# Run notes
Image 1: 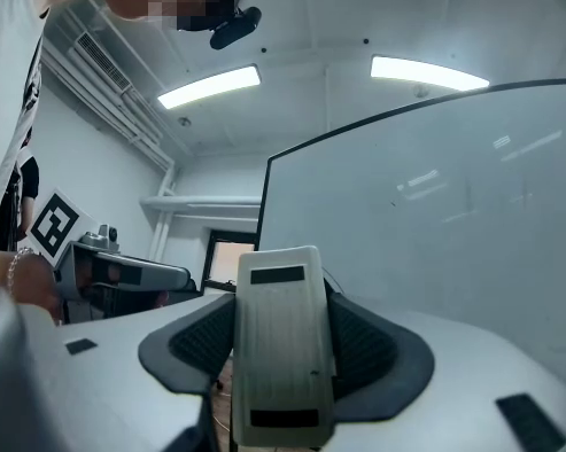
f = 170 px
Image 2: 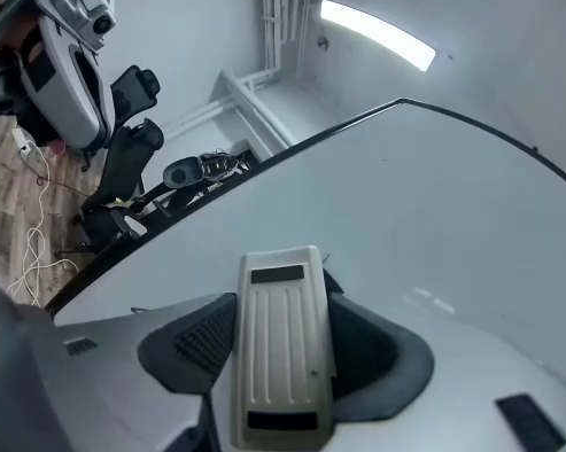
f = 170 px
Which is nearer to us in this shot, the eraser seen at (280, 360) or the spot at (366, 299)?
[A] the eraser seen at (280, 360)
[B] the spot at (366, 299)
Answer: A
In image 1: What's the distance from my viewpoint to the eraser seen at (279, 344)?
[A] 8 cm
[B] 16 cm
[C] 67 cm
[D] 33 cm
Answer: A
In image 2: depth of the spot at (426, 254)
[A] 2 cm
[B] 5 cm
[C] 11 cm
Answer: C
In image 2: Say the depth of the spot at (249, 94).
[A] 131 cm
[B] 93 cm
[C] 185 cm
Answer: C
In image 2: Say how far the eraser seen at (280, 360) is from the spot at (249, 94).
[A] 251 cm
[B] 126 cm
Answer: A
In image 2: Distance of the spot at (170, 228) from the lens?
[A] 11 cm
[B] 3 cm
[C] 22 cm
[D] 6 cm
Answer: C
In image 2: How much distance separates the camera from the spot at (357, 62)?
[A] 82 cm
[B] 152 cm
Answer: B
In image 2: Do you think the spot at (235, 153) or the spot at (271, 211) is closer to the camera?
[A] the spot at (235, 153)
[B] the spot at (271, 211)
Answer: B
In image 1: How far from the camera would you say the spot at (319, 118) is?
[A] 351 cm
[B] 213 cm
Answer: B
